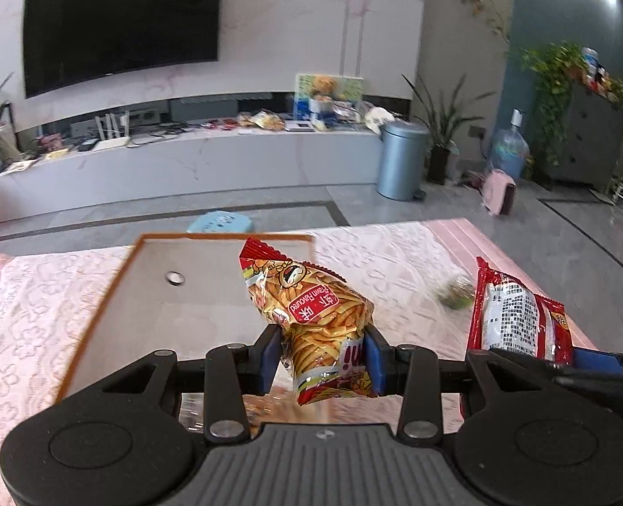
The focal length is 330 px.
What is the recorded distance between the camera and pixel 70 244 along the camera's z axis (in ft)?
4.034

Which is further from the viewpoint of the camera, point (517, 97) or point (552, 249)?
point (517, 97)

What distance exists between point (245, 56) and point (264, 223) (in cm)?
93.6

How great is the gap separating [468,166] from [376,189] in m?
0.992

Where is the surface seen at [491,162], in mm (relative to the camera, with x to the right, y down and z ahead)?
(1363, -698, 2185)

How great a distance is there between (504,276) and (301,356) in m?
0.135

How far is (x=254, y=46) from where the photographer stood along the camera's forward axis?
1.499m

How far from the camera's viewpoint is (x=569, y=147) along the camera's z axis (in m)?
2.026

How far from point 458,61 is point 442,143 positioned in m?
0.628

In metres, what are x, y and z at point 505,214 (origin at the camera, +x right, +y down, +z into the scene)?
(1.084, -0.220, 1.618)

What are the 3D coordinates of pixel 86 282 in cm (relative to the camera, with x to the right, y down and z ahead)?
(-36.2, 4.6, 44.0)

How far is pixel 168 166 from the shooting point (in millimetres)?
1526

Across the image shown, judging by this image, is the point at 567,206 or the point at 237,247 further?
the point at 567,206

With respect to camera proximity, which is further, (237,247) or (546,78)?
(546,78)

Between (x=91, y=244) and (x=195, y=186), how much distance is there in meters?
0.621

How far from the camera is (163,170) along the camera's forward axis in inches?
60.31

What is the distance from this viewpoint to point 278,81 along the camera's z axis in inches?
65.18

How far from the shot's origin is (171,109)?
1.621m

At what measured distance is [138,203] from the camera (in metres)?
1.544

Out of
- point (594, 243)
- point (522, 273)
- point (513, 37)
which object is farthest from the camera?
point (513, 37)

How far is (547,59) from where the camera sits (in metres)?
1.740

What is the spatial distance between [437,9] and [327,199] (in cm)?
146.9

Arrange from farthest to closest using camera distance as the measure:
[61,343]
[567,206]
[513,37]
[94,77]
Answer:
[567,206]
[513,37]
[94,77]
[61,343]
